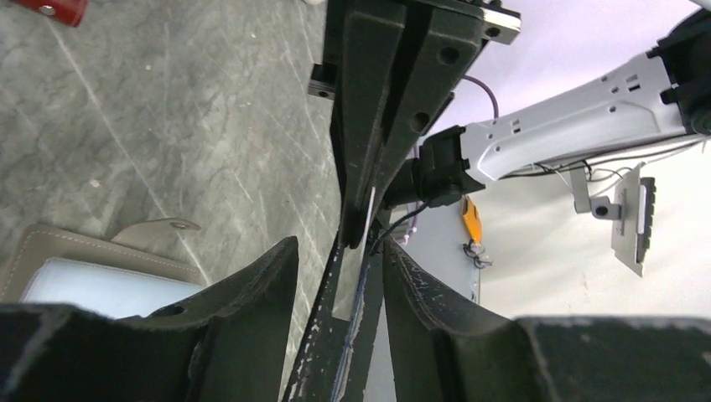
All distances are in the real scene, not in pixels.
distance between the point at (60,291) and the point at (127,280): 29 millimeters
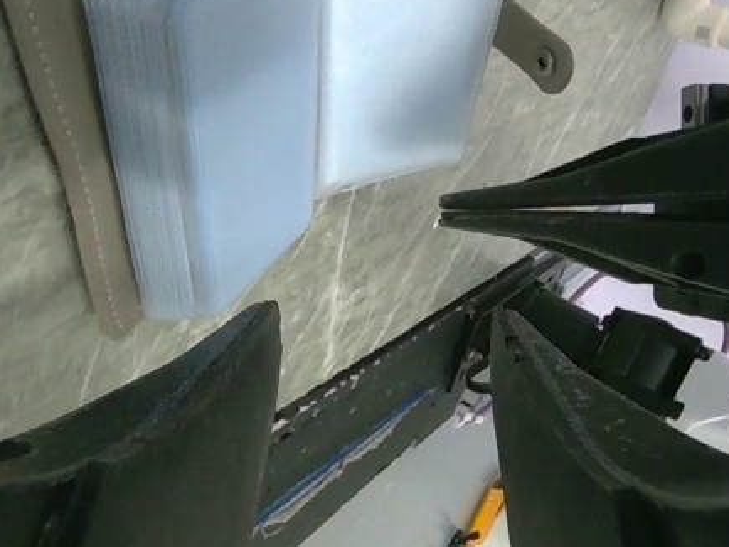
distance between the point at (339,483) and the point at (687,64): 564 millimeters
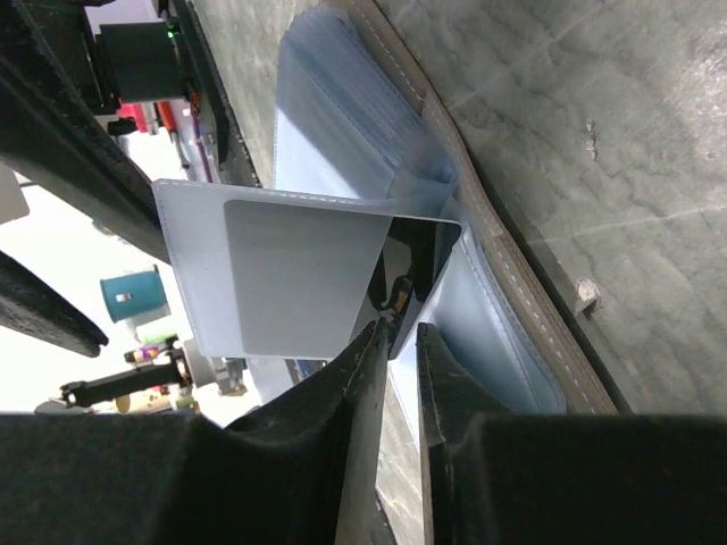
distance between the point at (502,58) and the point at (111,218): 103 millimeters
